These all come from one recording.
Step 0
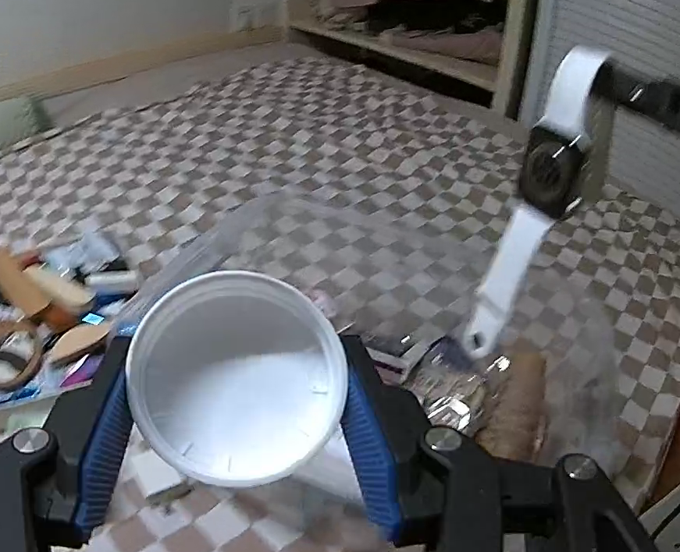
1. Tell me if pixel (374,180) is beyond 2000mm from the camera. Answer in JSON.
{"value": false}
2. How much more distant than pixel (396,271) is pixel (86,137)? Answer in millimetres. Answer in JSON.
{"value_mm": 446}
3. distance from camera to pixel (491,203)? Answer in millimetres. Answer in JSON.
{"value_mm": 882}
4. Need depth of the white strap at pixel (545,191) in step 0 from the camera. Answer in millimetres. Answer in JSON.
{"value_mm": 207}
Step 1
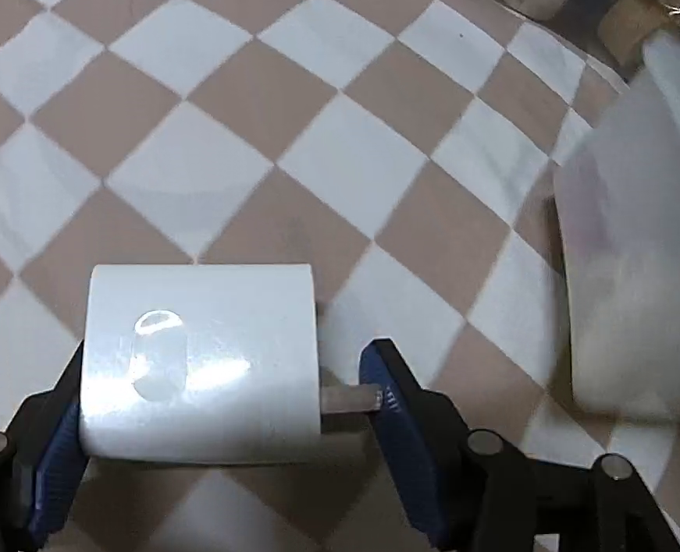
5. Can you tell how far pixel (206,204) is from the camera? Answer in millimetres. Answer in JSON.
{"value_mm": 134}
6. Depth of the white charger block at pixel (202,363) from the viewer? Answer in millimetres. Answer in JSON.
{"value_mm": 89}
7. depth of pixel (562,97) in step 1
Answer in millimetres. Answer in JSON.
{"value_mm": 189}
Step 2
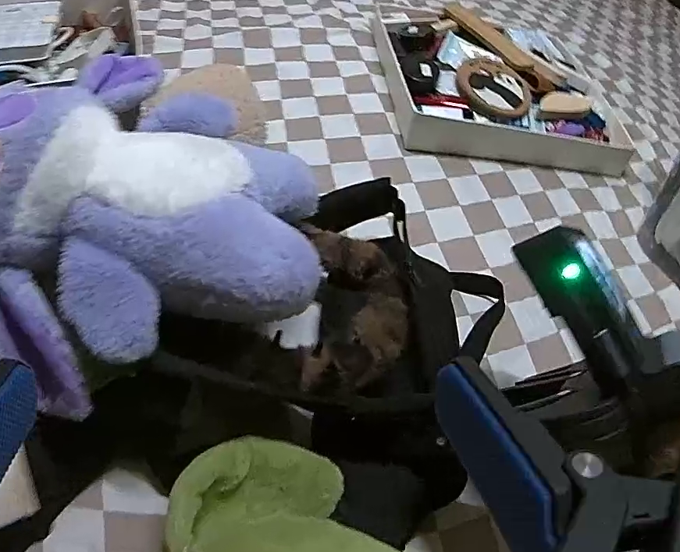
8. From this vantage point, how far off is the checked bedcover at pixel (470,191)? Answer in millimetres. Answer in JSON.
{"value_mm": 465}
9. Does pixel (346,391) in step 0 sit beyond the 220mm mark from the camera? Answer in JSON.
{"value": false}
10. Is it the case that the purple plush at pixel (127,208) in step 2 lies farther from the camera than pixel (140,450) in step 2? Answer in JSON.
{"value": false}
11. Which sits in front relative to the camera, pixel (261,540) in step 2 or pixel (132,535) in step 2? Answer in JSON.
{"value": "pixel (261,540) in step 2"}
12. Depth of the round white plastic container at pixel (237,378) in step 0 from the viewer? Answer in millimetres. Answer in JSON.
{"value_mm": 109}
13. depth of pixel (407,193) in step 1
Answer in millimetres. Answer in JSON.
{"value_mm": 153}
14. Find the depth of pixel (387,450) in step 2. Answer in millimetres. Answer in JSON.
{"value_mm": 282}
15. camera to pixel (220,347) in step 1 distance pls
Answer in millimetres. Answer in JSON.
{"value_mm": 90}
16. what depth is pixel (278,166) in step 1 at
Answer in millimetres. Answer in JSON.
{"value_mm": 144}
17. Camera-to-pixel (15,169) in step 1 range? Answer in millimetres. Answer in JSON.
{"value_mm": 120}
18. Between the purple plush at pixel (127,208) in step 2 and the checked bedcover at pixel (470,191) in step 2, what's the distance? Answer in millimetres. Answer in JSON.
{"value_mm": 357}
